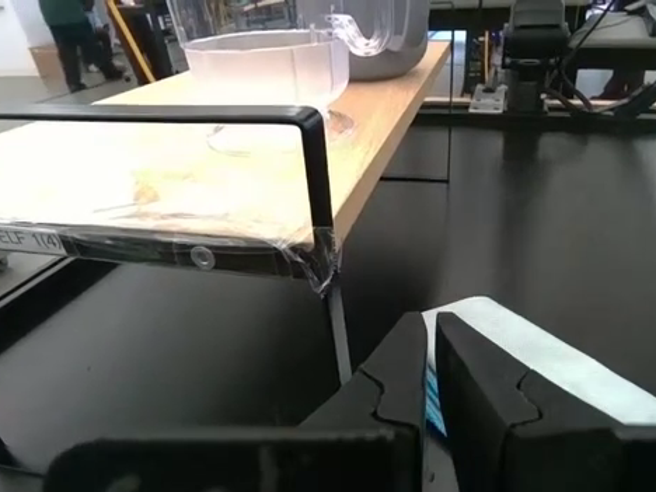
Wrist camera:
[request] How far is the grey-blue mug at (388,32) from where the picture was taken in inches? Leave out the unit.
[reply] 10.6
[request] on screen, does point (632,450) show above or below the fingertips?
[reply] Below.
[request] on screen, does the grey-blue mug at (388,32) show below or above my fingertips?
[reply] Above.
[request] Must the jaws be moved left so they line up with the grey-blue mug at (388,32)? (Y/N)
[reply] Y.
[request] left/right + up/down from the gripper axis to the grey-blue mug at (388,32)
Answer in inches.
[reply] left 0.4 / up 3.5
